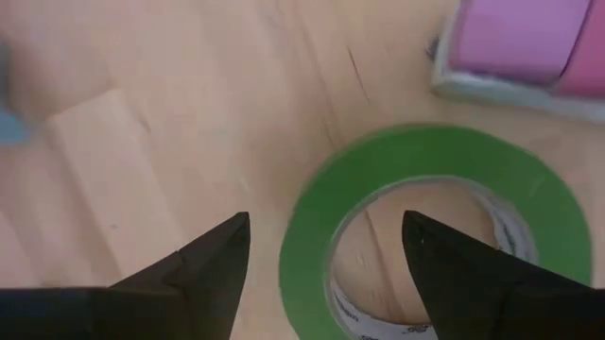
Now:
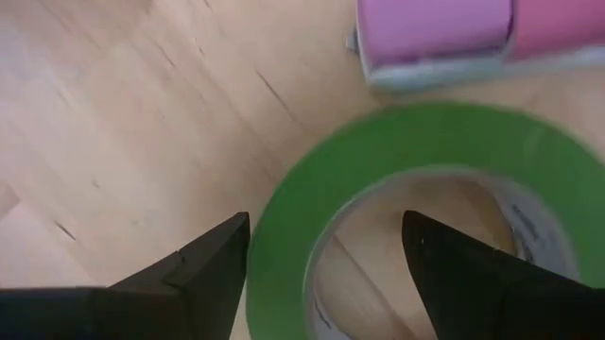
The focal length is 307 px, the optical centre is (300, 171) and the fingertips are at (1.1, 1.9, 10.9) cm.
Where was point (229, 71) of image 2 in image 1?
[324, 36]
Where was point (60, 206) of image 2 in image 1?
[148, 102]
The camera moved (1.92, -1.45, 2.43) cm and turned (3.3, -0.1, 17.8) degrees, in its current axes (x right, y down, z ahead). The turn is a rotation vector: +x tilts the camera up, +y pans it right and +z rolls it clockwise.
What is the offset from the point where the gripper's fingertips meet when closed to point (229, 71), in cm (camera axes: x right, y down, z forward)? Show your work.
Match in image 1: (324, 36)
Lens distortion: small
Corrected for the turn = (324, 36) rotated by (-3.3, 0.1, -17.8) degrees = (285, 55)
Shift in x = 285 − 229 = 56 px
Pixels from centre = 285 − 300 = -15 px
Depth = (focal length × move right − pixels from centre × move ahead) / shift = (307 × 1.92 − (-15) × 2.43) / 56 = (589.44 − (-36.45)) / 56 = 625.89 / 56 = 11.2 cm
Right of the camera = (x − centre x) × depth / focal length = (229 − 300) × 11.2 / 307 = -2.6 cm
Down from the camera = (y − centre y) × depth / focal length = (71 − 171) × 11.2 / 307 = -3.6 cm
From the fingertips = (right, down, depth) − fingertips = (-2.6, -3.6, 11.2) − (1.1, 1.9, 10.9) = (-3.7, -5.5, 0.3) cm
If I closed now, would that point be between the fingertips? no
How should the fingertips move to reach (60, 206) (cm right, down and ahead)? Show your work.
Match in image 1: (148, 102)
Lens distortion: small
Corrected for the turn = (148, 102) rotated by (-3.3, 0.1, -17.8) degrees = (139, 169)
Shift in x = 139 − 60 = 79 px
Pixels from centre = 139 − 300 = -161 px
Depth = (focal length × move right − pixels from centre × move ahead) / shift = (307 × 1.92 − (-161) × 2.43) / 79 = (589.44 − (-391.23)) / 79 = 980.67 / 79 = 12.4 cm
Right of the camera = (x − centre x) × depth / focal length = (60 − 300) × 12.4 / 307 = -9.7 cm
Down from the camera = (y − centre y) × depth / focal length = (206 − 171) × 12.4 / 307 = 1.4 cm
From the fingertips = (right, down, depth) − fingertips = (-9.7, 1.4, 12.4) − (1.1, 1.9, 10.9) = (-10.8, -0.5, 1.5) cm
If I closed now, would that point be between the fingertips? no
